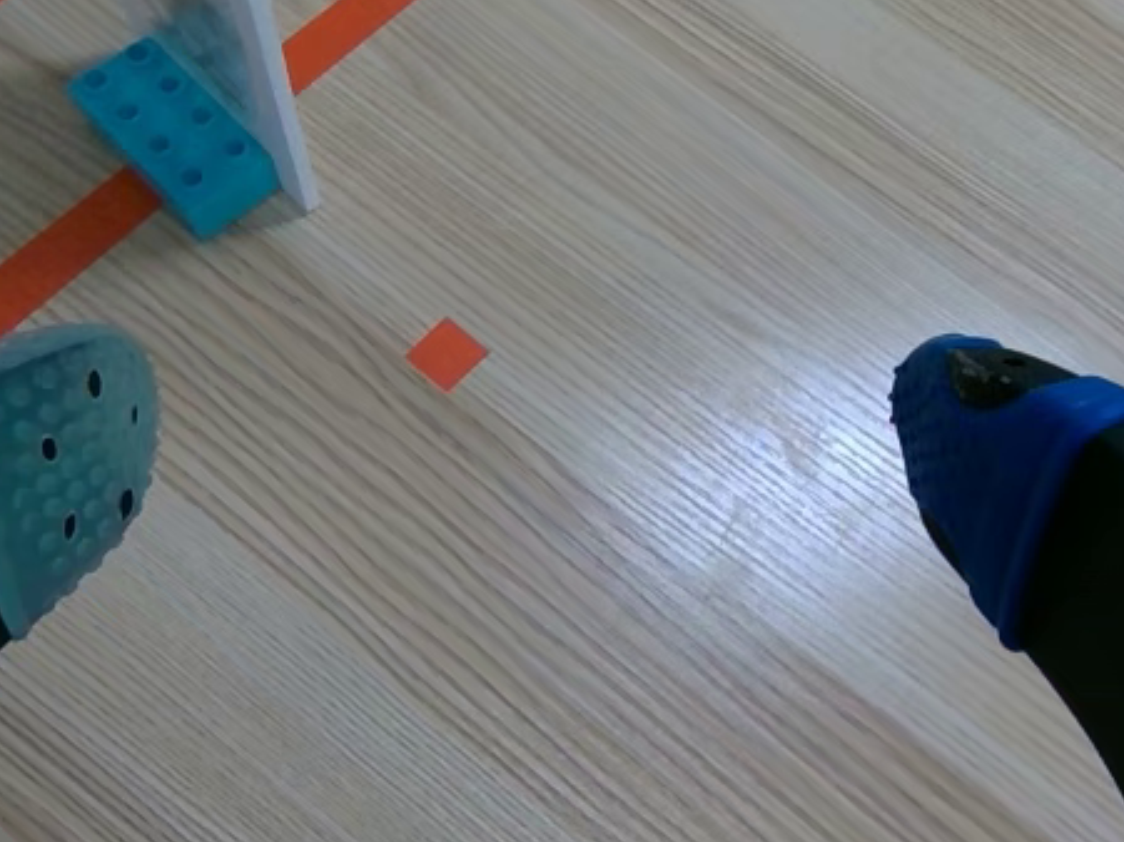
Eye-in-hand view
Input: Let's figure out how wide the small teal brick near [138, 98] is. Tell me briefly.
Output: roughly 33 millimeters
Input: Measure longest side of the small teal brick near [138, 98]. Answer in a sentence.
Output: It's about 67 millimeters long.
